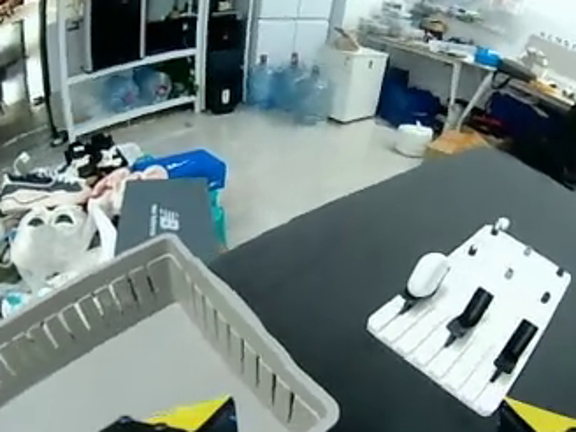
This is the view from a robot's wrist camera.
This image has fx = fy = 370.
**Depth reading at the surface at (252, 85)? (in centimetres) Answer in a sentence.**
The depth is 324 centimetres.

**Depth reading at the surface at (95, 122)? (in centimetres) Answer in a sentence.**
The depth is 272 centimetres.

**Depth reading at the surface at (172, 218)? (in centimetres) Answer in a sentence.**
The depth is 73 centimetres.

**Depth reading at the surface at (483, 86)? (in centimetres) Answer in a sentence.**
The depth is 246 centimetres.

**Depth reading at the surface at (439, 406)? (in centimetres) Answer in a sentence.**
The depth is 28 centimetres.

